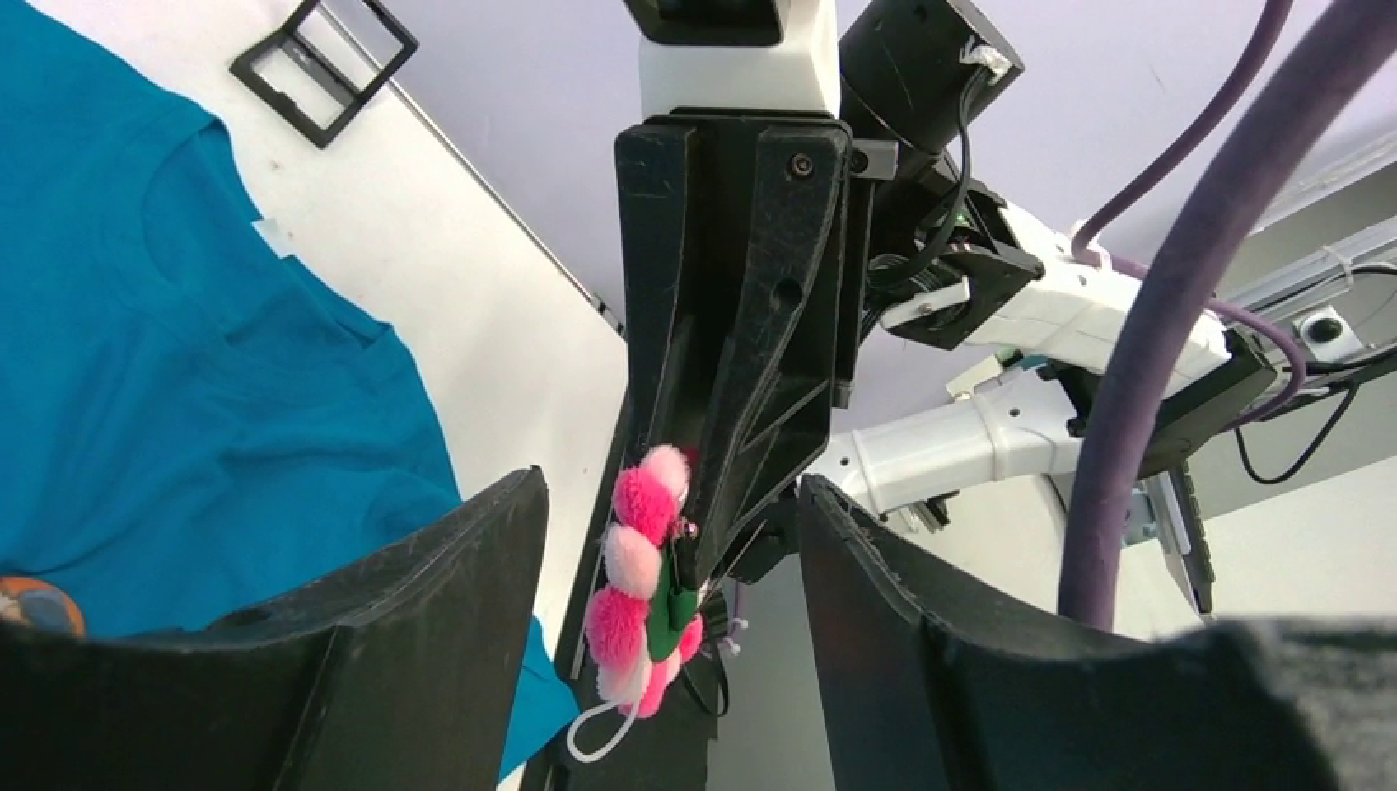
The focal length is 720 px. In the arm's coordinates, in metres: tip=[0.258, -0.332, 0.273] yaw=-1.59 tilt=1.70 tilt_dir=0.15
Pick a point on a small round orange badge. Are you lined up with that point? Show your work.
Small round orange badge: pixel (37, 605)
Going straight down, the gripper lands: below the picture
Offset right in the picture ≈ -0.057 m
Offset up in the picture ≈ 0.044 m
Picture right, in the arm's axes = (cos(yaw), sin(yaw)) = (cos(-1.59), sin(-1.59)) = (-0.019, -1.000)
Picture up, in the arm's axes = (-sin(yaw), cos(yaw)) = (1.000, -0.019)
Move = offset right · picture right + offset up · picture up = -0.057 · (-0.019, -1.000) + 0.044 · (1.000, -0.019) = (0.045, 0.056) m
Goal = tip + move = (0.258, -0.332) + (0.045, 0.056) = (0.303, -0.276) m
Distance to move = √(0.045² + 0.056²) = 0.072 m
Lined up (within 0.02 m)? 0.072 ≥ 0.02, so no
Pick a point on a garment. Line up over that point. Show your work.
Garment: pixel (219, 432)
Going straight down, the gripper lands: below the picture
Offset right in the picture ≈ -0.048 m
Offset up in the picture ≈ 0.143 m
Picture right, in the arm's axes = (cos(yaw), sin(yaw)) = (cos(-1.59), sin(-1.59)) = (-0.019, -1.000)
Picture up, in the arm's axes = (-sin(yaw), cos(yaw)) = (1.000, -0.019)
Move = offset right · picture right + offset up · picture up = -0.048 · (-0.019, -1.000) + 0.143 · (1.000, -0.019) = (0.144, 0.045) m
Goal = tip + move = (0.258, -0.332) + (0.144, 0.045) = (0.402, -0.287) m
Distance to move = √(0.144² + 0.045²) = 0.151 m
Lined up already (within 0.02 m)? 0.151 ≥ 0.02, so no
